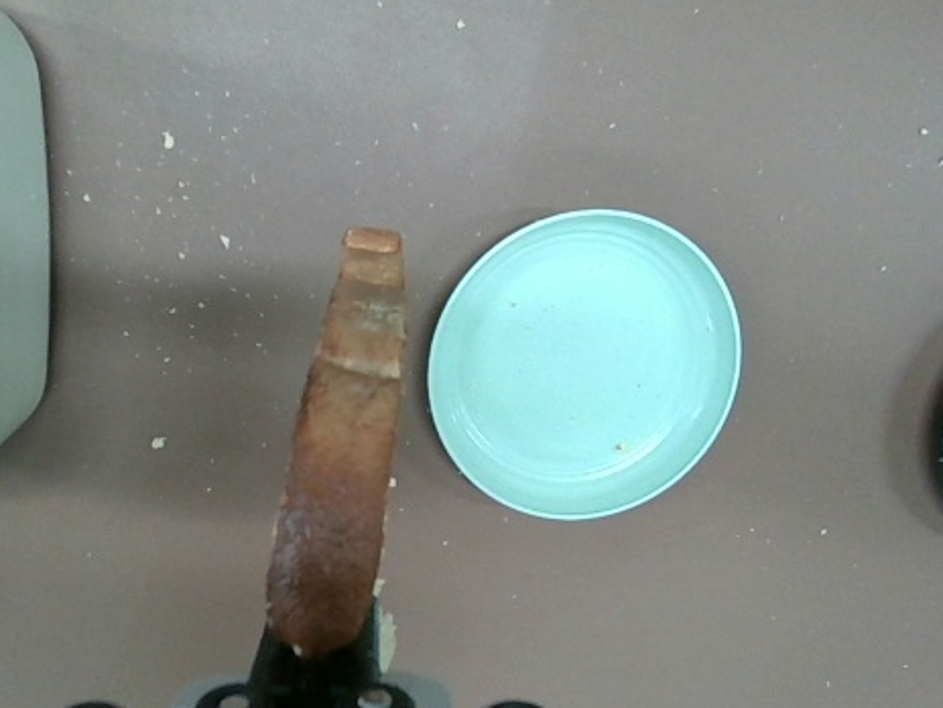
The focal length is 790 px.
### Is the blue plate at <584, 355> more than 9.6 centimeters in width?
Yes

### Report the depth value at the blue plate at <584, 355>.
Around 50.1 centimeters

